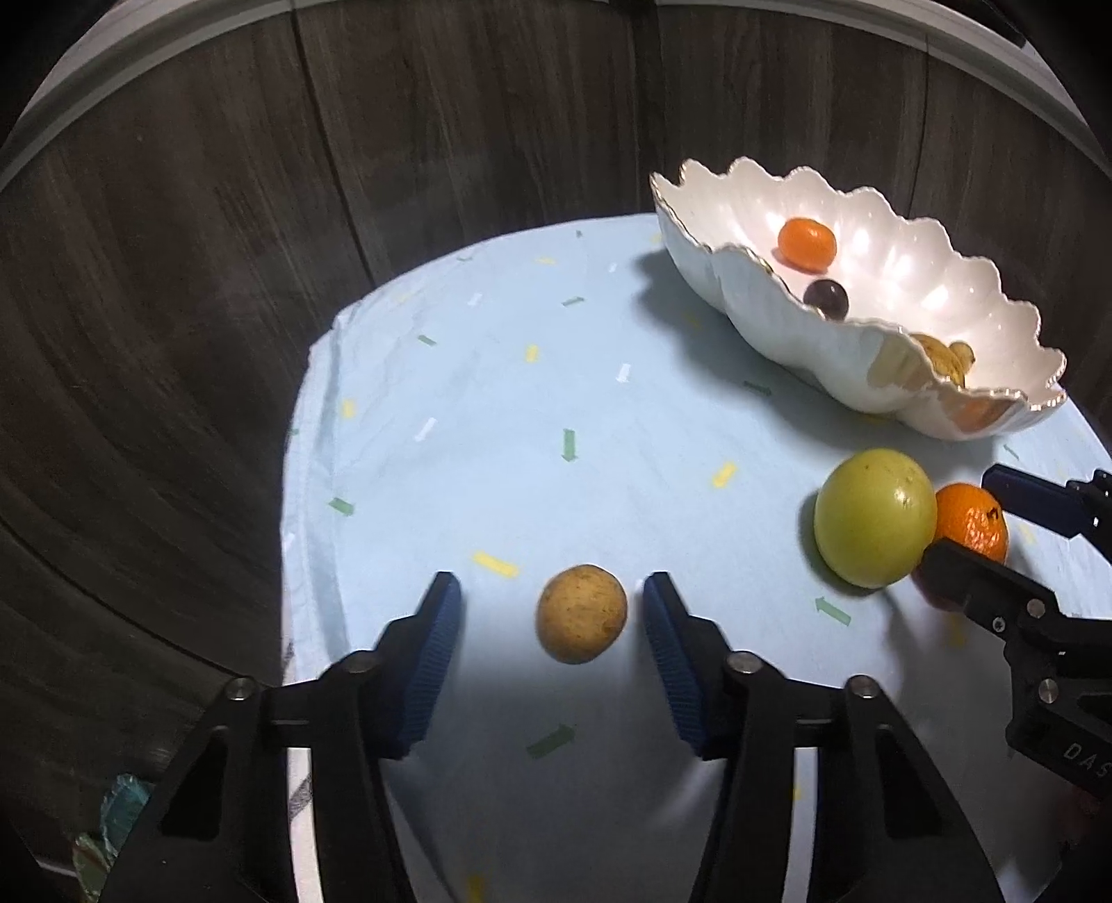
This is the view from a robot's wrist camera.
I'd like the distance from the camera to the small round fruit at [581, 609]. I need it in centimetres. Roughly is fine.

11

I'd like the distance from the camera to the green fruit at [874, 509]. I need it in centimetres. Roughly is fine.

10

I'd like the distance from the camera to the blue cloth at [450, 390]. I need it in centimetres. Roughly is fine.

20

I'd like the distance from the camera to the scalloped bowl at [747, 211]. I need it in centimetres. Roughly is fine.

25

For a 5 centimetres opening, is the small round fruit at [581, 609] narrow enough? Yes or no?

Yes

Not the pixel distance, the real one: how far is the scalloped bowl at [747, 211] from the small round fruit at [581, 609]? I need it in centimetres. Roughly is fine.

31

